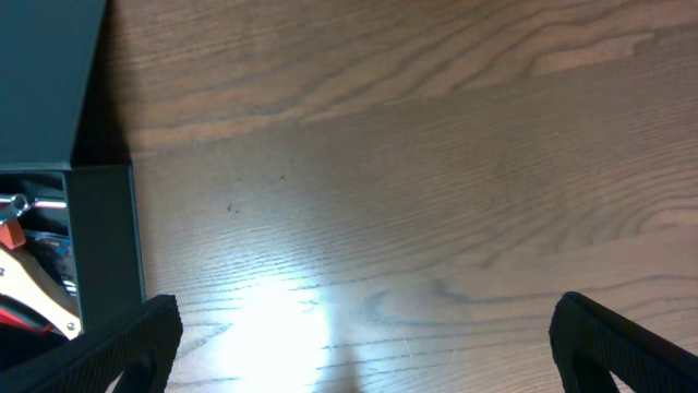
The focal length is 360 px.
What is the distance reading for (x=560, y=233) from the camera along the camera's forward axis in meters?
0.358

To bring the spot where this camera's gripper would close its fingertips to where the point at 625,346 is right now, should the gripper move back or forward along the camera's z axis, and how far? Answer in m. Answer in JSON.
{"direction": "back", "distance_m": 0.026}

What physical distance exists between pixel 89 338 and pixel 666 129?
1.542ft

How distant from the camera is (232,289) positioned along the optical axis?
0.354 m

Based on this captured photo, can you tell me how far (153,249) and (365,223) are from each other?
0.210m

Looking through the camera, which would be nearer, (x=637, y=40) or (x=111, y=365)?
(x=111, y=365)

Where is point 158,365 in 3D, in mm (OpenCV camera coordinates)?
(-45, 41, 85)

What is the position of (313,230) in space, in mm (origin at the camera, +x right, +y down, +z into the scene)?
(-31, 35, 348)

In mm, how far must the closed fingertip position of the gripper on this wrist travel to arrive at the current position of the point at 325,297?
274

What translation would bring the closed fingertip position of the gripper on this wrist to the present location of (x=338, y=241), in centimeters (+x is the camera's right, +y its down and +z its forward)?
(-0.7, 1.2, 25.6)

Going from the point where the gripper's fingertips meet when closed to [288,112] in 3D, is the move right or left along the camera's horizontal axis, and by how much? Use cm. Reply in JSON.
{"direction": "left", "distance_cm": 5.3}

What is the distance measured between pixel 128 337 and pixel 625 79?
1.428ft

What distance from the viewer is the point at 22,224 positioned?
1.086 feet

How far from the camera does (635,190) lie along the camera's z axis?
1.164 feet

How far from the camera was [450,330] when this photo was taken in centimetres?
36.9

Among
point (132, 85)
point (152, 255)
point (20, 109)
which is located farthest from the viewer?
point (152, 255)

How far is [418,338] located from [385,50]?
11.40 inches

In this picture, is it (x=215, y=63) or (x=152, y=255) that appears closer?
(x=215, y=63)

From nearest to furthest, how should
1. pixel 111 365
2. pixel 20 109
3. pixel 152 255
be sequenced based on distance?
pixel 111 365, pixel 20 109, pixel 152 255

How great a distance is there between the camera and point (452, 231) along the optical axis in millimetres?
354

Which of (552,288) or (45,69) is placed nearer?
(45,69)

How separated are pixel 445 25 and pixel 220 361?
0.398 meters

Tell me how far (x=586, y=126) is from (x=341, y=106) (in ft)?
0.786

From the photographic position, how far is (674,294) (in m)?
0.372

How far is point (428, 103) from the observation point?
33.4 centimetres

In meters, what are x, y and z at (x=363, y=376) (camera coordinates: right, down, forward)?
(0.019, 0.192, 0.373)

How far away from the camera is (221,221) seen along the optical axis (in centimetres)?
34.3
